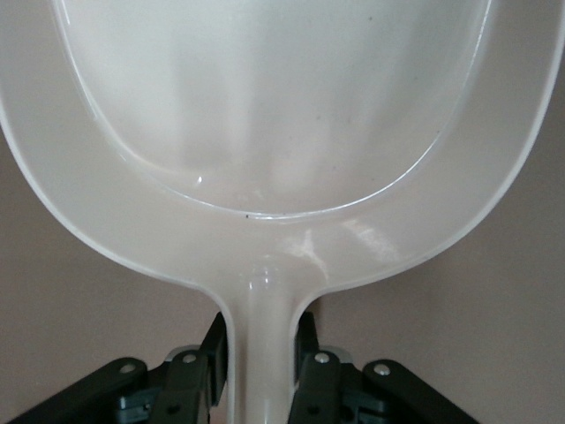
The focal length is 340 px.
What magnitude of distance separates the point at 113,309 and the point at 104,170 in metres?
0.10

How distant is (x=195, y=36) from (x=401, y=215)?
139 mm

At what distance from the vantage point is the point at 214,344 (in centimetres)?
13.1

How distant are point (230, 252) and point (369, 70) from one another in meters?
0.12

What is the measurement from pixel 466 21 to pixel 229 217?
0.15 m

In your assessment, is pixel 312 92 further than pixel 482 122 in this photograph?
Yes

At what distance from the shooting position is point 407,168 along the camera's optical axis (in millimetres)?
184

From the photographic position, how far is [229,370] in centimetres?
13.7

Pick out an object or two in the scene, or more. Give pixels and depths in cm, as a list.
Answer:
- beige dustpan [266, 132]: 18.8 cm

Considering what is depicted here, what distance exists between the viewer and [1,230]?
8.17 inches

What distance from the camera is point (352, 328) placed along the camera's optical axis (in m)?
0.21

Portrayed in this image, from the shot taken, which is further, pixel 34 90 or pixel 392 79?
pixel 392 79

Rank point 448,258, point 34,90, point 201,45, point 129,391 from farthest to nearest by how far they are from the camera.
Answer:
point 448,258 → point 201,45 → point 34,90 → point 129,391

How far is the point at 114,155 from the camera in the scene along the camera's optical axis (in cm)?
18.2

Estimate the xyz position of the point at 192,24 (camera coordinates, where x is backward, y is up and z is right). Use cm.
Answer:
(-17.3, 9.8, -4.7)

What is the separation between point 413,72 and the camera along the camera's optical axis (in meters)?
0.18

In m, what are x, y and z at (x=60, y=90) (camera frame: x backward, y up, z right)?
(-0.165, 0.061, -0.109)

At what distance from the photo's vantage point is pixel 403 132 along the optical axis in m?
0.18
